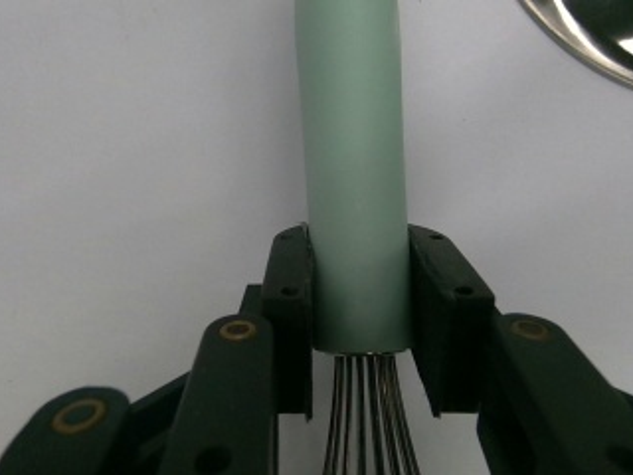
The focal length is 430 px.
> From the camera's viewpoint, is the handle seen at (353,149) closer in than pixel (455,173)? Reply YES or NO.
YES
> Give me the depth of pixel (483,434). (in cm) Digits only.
7.6
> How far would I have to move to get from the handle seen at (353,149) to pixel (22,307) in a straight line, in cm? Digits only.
10.6
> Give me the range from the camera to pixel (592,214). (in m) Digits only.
0.141
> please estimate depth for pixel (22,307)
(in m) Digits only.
0.122
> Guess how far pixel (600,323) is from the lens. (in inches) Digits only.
5.3
